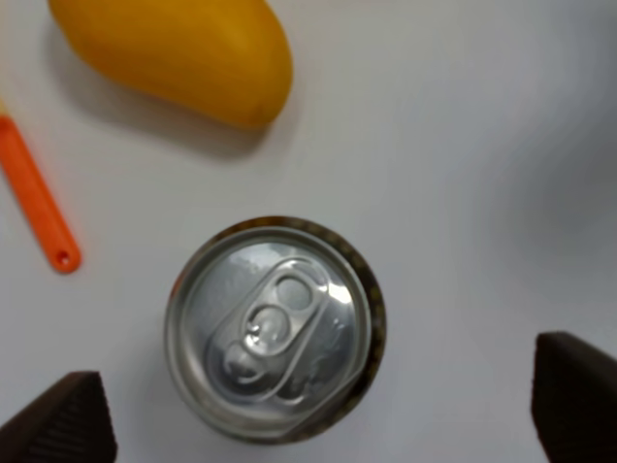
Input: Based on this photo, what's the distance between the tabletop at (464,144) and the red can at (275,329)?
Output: 15.4 cm
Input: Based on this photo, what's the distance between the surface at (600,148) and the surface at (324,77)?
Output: 12.8 cm
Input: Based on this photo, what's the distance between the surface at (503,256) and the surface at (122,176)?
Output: 17.7 cm
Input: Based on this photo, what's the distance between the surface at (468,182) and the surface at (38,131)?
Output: 20.3 cm
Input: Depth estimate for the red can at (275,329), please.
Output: 15.5 cm
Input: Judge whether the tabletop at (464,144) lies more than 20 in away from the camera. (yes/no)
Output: No
